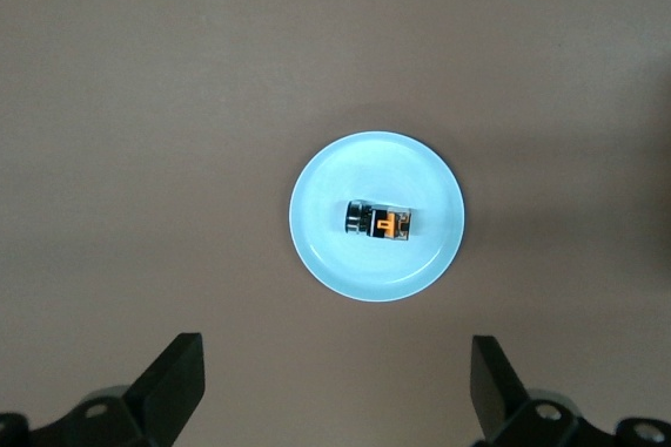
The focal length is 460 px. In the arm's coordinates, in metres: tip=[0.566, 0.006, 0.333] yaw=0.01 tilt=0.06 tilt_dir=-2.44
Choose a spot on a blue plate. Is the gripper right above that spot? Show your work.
Blue plate: at (381, 167)
Going straight down, the gripper lands at: (370, 211)
Gap right in the picture ≈ 0.010 m
Gap up in the picture ≈ 0.043 m
Picture right, in the arm's axes = (cos(yaw), sin(yaw)) = (cos(0.01), sin(0.01)) = (1.000, 0.010)
Picture up, in the arm's axes = (-sin(yaw), cos(yaw)) = (-0.010, 1.000)
Move = gap right · picture right + gap up · picture up = 0.010 · (1.000, 0.010) + 0.043 · (-0.010, 1.000) = (0.010, 0.043) m
Goal = tip + move = (0.566, 0.006) + (0.010, 0.043) = (0.576, 0.049) m
Distance to move = √(0.010² + 0.043²) = 0.044 m
Lined up (within 0.02 m)? 0.044 ≥ 0.02, so no
